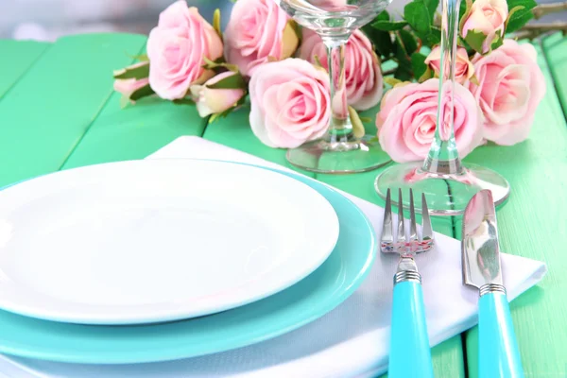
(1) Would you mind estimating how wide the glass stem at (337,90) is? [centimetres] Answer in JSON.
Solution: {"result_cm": 0.9}
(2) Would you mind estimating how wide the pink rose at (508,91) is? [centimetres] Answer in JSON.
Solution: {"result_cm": 6.4}
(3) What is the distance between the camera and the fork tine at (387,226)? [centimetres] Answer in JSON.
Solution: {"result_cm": 58.6}
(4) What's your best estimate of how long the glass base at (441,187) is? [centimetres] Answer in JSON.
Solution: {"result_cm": 7.7}
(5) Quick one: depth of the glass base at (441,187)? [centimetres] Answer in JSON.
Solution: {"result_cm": 66.3}
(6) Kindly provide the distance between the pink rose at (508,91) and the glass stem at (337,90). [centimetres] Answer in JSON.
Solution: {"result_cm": 10.5}
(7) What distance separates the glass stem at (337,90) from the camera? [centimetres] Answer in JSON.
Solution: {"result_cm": 72.5}
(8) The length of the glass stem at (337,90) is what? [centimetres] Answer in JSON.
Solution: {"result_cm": 6.5}
